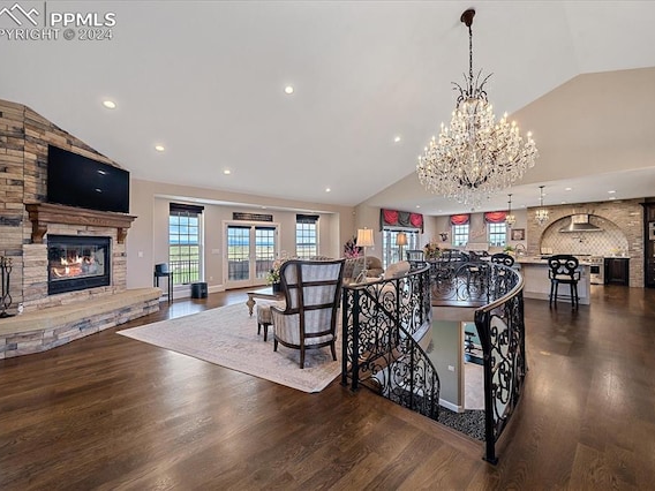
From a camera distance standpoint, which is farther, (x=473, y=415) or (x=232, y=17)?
(x=473, y=415)

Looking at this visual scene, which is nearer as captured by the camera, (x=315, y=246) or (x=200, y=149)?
(x=200, y=149)

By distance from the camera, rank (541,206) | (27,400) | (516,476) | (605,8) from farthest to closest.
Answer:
(541,206), (605,8), (27,400), (516,476)

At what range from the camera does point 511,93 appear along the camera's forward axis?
227 inches

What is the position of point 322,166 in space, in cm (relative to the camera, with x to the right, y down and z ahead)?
(-11, -190, 734)

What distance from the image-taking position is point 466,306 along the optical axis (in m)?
4.57

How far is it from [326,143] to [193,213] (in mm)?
4417

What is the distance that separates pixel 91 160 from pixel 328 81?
414cm

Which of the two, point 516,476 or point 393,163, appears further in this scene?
point 393,163

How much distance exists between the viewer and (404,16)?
3817mm

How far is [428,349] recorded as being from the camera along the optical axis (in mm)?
4958

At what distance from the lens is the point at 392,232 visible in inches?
479

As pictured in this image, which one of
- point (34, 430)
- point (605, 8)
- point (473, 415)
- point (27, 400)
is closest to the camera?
point (34, 430)

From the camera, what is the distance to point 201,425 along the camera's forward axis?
2341 millimetres

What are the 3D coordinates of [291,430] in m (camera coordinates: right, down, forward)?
(-0.26, 1.36, 2.25)

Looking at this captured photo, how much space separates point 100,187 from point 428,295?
228 inches

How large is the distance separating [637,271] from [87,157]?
561 inches

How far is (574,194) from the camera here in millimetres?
8090

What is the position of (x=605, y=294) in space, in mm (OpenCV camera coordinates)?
(7396, 1302, 7737)

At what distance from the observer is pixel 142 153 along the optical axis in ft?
18.9

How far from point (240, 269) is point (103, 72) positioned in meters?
6.35

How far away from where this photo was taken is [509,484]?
1.67 meters

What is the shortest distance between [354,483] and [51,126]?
19.9ft
